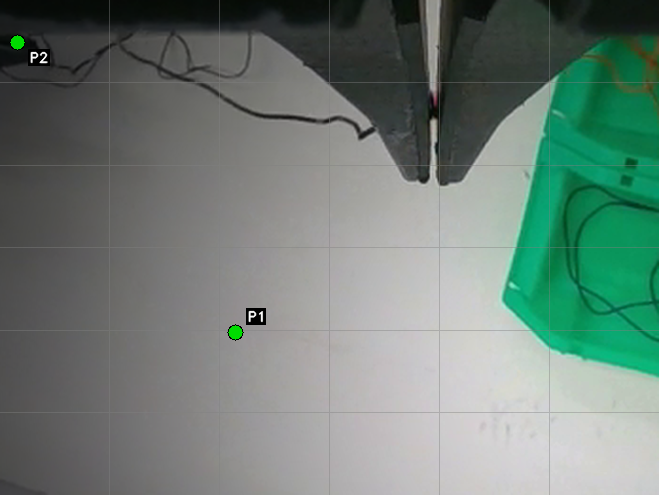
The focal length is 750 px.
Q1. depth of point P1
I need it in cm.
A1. 63.4

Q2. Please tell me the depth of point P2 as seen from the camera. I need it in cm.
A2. 50.0

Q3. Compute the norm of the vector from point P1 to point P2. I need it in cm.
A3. 27.0

